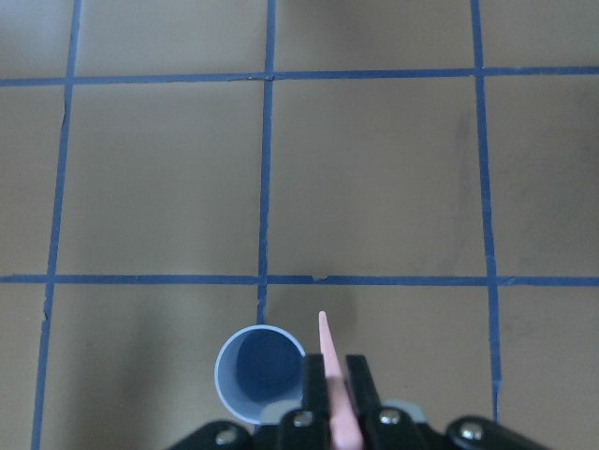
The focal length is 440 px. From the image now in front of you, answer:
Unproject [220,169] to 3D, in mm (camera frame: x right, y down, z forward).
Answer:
(-92, -64, 497)

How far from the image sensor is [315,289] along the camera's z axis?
469mm

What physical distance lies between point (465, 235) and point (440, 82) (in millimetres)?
177

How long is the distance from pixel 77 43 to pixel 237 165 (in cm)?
25.8

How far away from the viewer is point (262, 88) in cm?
50.9

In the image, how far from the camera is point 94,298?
0.483 metres

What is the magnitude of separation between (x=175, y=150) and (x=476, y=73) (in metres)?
0.357

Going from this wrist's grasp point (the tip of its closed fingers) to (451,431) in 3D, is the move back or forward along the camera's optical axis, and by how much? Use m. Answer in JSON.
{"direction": "back", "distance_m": 0.054}

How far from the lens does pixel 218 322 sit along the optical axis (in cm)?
47.0

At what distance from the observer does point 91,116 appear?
51.7cm

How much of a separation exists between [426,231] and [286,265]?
0.156 m

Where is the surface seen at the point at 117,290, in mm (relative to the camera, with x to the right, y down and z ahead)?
(-204, 72, 483)

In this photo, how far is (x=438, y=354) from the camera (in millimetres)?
452

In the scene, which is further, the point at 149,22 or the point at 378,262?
the point at 149,22

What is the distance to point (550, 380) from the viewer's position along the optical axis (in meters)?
0.441

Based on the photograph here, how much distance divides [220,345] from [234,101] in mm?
276

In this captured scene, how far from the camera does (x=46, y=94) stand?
1.721 feet

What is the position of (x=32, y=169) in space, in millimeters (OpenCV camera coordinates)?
(-317, -66, 511)

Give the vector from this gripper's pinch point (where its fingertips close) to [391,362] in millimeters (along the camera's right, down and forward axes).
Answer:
(82, 85, 293)

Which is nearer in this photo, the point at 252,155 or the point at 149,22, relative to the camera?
the point at 252,155

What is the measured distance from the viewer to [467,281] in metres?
0.461

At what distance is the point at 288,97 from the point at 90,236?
0.908ft

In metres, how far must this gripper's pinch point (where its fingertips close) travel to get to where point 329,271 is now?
0.312

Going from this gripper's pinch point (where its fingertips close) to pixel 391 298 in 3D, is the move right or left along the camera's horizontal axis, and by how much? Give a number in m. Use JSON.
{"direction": "right", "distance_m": 0.084}
